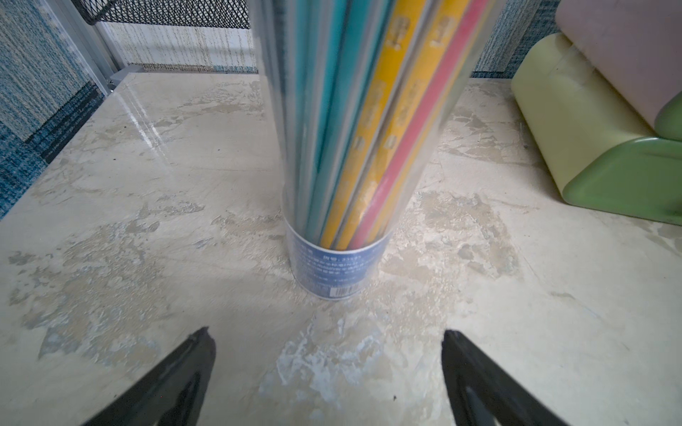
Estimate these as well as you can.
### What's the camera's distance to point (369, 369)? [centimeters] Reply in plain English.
The range from the camera to point (369, 369) is 14.5 cm.

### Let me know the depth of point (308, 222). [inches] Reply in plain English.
Relative to the camera, point (308, 222) sits at a depth of 4.1 in.

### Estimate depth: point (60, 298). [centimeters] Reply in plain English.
The depth of point (60, 298) is 16.0 cm.

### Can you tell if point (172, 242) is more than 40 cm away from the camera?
no

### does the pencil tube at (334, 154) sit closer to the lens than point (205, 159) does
yes

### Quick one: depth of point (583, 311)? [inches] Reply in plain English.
Point (583, 311) appears at a camera distance of 6.8 in.

